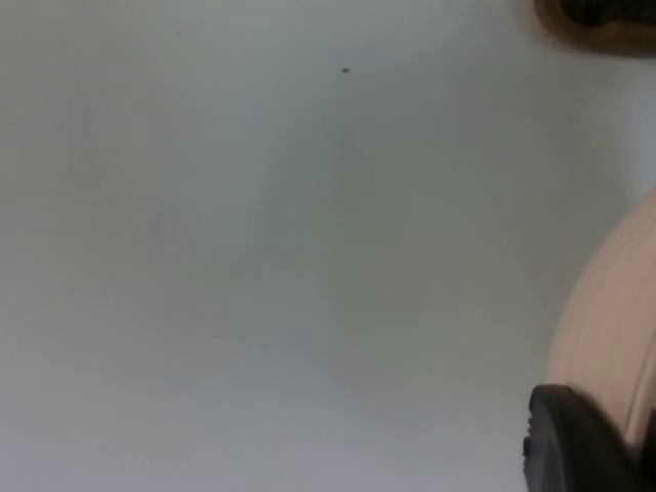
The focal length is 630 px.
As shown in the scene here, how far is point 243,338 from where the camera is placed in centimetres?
22.1

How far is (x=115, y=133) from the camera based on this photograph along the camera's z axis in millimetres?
211

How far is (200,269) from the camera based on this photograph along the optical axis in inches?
8.56

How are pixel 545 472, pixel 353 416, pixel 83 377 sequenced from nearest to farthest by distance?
pixel 545 472, pixel 83 377, pixel 353 416

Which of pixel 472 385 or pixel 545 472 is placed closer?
pixel 545 472

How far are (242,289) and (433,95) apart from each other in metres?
0.100

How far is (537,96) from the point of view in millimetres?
243

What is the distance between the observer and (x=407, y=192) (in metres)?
0.233

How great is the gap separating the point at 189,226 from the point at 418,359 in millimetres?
97

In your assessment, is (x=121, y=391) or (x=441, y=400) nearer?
(x=121, y=391)

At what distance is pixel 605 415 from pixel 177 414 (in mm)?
152

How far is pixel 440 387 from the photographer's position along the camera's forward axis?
0.237 metres

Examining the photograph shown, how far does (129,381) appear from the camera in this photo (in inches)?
8.39

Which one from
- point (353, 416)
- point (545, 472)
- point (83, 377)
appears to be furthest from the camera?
point (353, 416)

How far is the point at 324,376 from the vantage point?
228 mm

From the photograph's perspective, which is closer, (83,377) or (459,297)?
(83,377)

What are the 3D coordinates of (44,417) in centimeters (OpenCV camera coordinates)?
(-9.4, 5.2, 20.8)

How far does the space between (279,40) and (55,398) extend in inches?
5.62

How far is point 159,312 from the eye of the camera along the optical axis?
0.215 meters

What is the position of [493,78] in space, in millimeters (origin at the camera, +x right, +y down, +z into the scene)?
(61, -68, 239)

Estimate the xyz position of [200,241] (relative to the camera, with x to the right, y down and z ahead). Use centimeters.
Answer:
(-4.5, -0.6, 21.7)

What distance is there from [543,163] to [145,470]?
0.600ft

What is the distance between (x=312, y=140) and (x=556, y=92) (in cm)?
9.8
